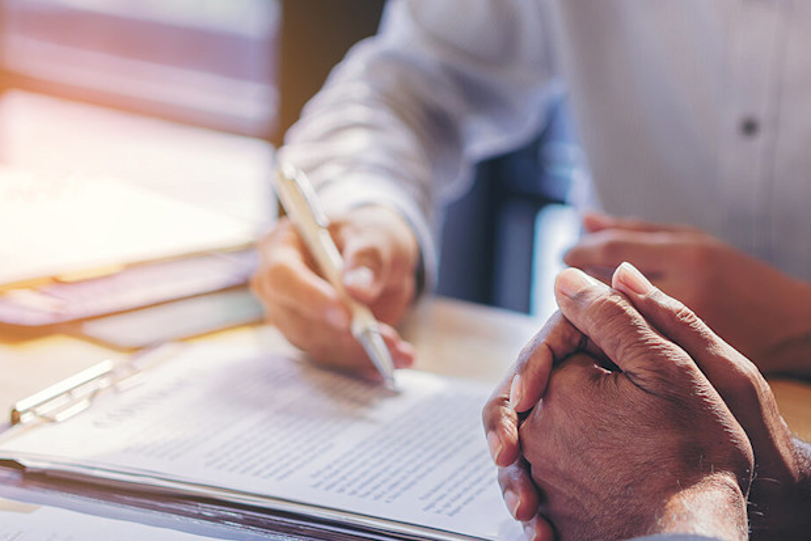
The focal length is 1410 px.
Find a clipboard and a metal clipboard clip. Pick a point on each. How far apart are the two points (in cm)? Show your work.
Clipboard: at (173, 501), depth: about 59.0 cm
Metal clipboard clip: at (85, 387), depth: about 69.1 cm
Offset across the image: about 7.9 cm
Depth offset = 69.1 - 59.0 = 10.1 cm
Distance = sqrt(offset across the image^2 + depth offset^2) = sqrt(7.9^2 + 10.1^2) = 12.8 cm
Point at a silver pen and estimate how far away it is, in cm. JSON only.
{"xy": [329, 261], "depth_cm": 78.9}
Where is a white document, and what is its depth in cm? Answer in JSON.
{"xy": [295, 443], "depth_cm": 64.6}
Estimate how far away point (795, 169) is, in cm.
97.9
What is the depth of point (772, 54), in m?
0.96
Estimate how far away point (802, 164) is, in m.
0.98
